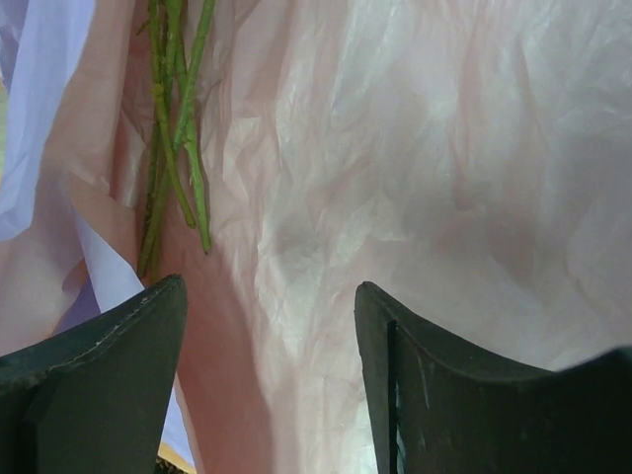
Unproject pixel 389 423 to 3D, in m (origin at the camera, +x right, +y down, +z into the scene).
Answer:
(0.017, 0.043, 0.098)

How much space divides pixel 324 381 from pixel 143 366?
11.6 cm

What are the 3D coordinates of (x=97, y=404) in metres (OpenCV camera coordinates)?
(-0.042, 0.032, 0.079)

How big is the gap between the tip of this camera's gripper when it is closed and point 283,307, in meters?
0.063

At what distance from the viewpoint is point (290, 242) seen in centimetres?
19.5

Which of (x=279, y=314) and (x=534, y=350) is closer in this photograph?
(x=534, y=350)

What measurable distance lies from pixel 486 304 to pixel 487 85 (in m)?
0.069

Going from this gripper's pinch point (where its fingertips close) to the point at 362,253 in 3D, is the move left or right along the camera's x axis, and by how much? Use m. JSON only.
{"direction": "right", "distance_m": 0.035}

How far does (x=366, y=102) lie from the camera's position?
0.155m

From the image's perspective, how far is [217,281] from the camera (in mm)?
237

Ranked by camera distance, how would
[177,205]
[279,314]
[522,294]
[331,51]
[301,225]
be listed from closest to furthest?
[522,294], [331,51], [301,225], [279,314], [177,205]

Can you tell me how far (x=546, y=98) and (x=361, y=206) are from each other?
0.246ft

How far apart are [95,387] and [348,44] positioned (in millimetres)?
137

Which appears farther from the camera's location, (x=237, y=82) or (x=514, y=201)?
(x=237, y=82)

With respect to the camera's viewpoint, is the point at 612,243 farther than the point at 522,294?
No

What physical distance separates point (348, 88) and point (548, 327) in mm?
105

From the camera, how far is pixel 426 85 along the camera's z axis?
0.448 feet

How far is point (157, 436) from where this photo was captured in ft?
0.380

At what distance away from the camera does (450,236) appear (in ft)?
0.484

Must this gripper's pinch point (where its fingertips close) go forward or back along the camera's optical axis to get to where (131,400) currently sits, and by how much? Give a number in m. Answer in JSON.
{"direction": "back", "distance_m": 0.052}

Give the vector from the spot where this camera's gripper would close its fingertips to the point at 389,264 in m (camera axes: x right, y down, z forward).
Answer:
(0.045, -0.007, 0.019)

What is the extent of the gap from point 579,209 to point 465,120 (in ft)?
0.129

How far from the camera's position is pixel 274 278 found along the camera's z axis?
204 millimetres

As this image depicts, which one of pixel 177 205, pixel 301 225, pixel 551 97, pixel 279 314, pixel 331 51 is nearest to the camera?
pixel 551 97

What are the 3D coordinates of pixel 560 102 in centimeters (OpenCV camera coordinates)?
(6.1, -3.4, 10.9)

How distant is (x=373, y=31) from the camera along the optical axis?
0.479 ft

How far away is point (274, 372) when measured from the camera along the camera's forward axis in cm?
22.2
